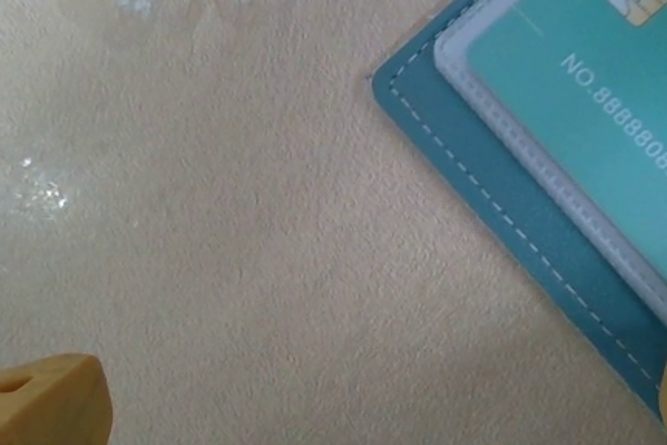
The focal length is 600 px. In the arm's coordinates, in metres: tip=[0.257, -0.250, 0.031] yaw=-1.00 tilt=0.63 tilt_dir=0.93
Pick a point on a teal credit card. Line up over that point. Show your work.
Teal credit card: pixel (658, 81)
Where the gripper would land: (400, 353)
Gap right in the picture ~ 0.044 m
Gap up in the picture ~ 0.046 m
Picture right, in the arm's axes = (cos(yaw), sin(yaw)) = (cos(-1.00), sin(-1.00)) = (0.540, -0.841)
Picture up, in the arm's axes = (-sin(yaw), cos(yaw)) = (0.841, 0.540)
Move = gap right * picture right + gap up * picture up = 0.044 * (0.540, -0.841) + 0.046 * (0.841, 0.540) = (0.062, -0.012) m
Goal = tip + move = (0.257, -0.250) + (0.062, -0.012) = (0.319, -0.262) m
Distance to move = sqrt(0.062**2 + (-0.012)**2) = 0.063 m
Already lined up (within 0.02 m)? 0.063 >= 0.02, so no
